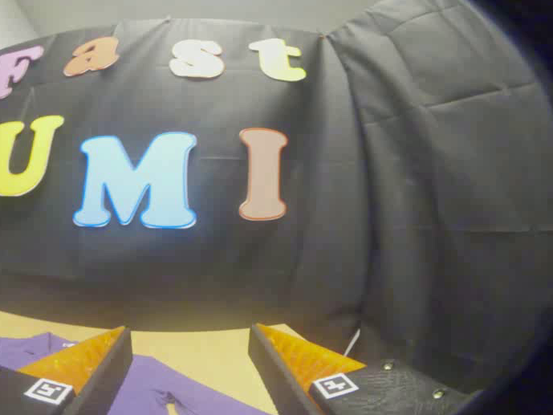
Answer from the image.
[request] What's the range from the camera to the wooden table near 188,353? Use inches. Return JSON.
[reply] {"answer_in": 19.8}
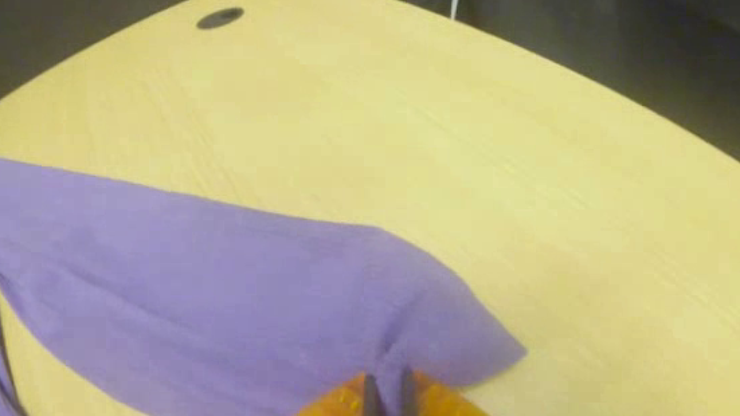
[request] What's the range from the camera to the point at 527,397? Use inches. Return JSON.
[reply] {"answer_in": 5.6}
